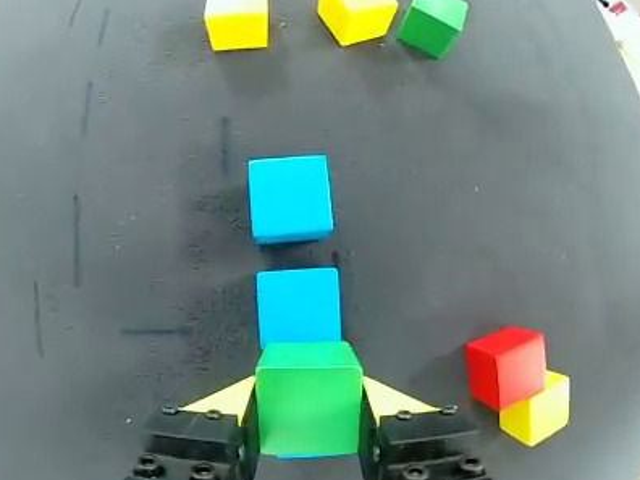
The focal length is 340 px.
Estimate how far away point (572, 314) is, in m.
0.163
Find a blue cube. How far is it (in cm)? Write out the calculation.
Location: (290, 193)
Opposite edges: (287, 157), (293, 240)
Size in pixels = √((293 - 287)² + (240 - 157)²) = 83 px
True size ≈ 3.3 cm
Distance = focal length × true size / size in pixels = 340 × 3.3 / 83 = 13.5 cm
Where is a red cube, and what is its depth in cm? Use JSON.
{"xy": [506, 359], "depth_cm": 12.8}
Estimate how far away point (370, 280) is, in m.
0.156
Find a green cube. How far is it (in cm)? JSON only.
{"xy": [309, 382], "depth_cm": 9.0}
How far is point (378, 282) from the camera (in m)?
0.157
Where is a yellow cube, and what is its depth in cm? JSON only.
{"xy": [236, 2], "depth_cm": 13.2}
